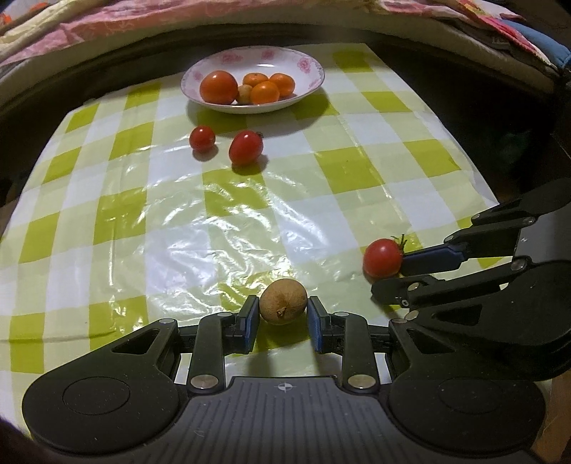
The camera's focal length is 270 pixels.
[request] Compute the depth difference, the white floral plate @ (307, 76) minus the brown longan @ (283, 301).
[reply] 0.165m.
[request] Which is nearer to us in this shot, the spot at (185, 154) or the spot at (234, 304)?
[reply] The spot at (234, 304).
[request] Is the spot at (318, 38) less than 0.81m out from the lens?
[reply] Yes.
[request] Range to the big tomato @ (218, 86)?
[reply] 0.243m.
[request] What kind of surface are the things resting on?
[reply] They are on a surface covered with a shiny green and white checked cloth.
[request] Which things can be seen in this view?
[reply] There is a plate of round red and brown produce, some loose red tomatoes, a round tan fruit, a checked cloth, black gripper parts and some patterned fabric.
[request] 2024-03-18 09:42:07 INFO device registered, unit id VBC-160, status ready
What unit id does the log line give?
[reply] VBC-160
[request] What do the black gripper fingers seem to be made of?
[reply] Black plastic, it seems
